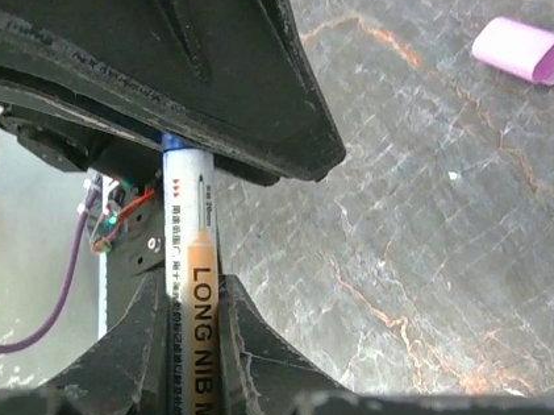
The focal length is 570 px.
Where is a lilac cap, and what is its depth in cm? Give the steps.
Pixel: (520, 48)
Endpoints: (513, 74), (529, 25)
Size in the image = sqrt((529 - 513)^2 + (74 - 25)^2) = 52 px
Physical size: about 2.5 cm
Distance from the camera = focal length * physical size / size in the image = 570 * 2.5 / 52 = 27.4 cm
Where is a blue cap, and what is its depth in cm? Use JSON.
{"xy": [173, 142], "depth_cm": 12.3}
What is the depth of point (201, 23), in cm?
11.7
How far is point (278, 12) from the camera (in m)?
0.121
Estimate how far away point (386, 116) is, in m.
0.338
